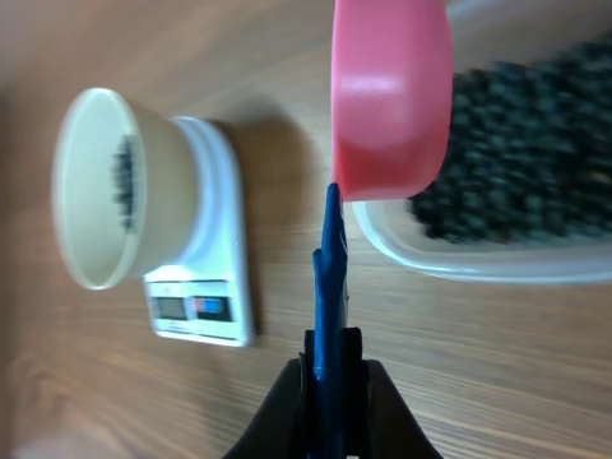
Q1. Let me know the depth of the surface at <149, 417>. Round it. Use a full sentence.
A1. The distance between the lens and the surface at <149, 417> is 52 cm.

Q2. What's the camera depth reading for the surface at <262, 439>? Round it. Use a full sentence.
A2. Looking through the camera, the surface at <262, 439> is about 6 cm away.

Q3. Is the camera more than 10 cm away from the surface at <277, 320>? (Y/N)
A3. Y

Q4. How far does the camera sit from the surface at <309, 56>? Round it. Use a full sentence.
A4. Measured from the camera, the surface at <309, 56> is 33 cm away.

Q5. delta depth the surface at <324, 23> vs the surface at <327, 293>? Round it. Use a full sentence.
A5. The depth of the surface at <324, 23> exceeds that of the surface at <327, 293> by 23 cm.

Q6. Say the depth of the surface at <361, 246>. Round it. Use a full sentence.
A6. The surface at <361, 246> sits 30 cm from the camera.

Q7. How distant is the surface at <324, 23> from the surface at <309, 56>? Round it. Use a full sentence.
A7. The distance of the surface at <309, 56> from the surface at <324, 23> is about 3 cm.

